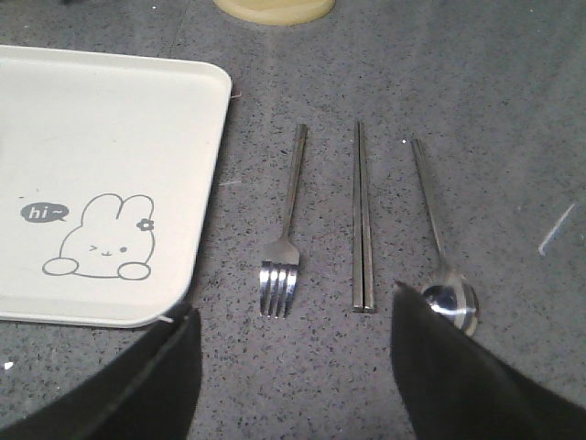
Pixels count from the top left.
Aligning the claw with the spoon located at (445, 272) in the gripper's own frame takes 10.2 cm right and 7.8 cm down.
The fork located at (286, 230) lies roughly 20.3 cm from the fingertips.
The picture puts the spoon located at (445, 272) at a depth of 30.9 cm.
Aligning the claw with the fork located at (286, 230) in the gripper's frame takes 0.7 cm left and 5.5 cm down.
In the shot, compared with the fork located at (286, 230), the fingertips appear lower.
